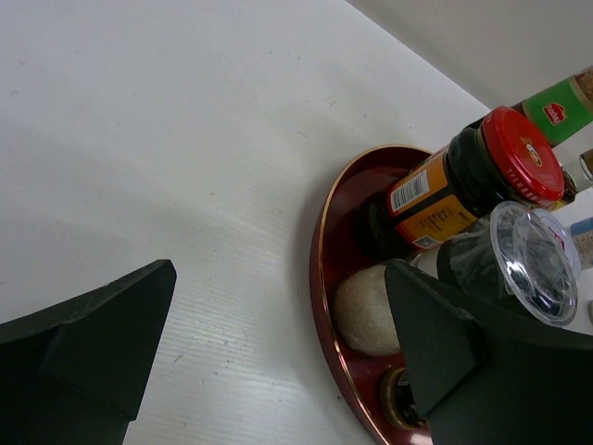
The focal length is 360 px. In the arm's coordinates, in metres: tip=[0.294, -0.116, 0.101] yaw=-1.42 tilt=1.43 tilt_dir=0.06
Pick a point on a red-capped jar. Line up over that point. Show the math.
Red-capped jar: pixel (519, 153)
Where the gripper would land: (204, 319)
Offset right in the image ~ 0.125 m
Offset up in the image ~ 0.078 m
Image right, in the arm's axes = (cos(yaw), sin(yaw)) = (cos(-1.42), sin(-1.42)) = (0.150, -0.989)
Image up, in the arm's axes = (-sin(yaw), cos(yaw)) = (0.989, 0.150)
Move = offset right * image right + offset up * image up = 0.125 * (0.150, -0.989) + 0.078 * (0.989, 0.150) = (0.096, -0.112) m
New position = tip + move = (0.294, -0.116) + (0.096, -0.112) = (0.390, -0.228) m
Distance to move = sqrt(0.096**2 + (-0.112)**2) = 0.148 m
Lined up already (within 0.02 m)? 0.148 >= 0.02, so no
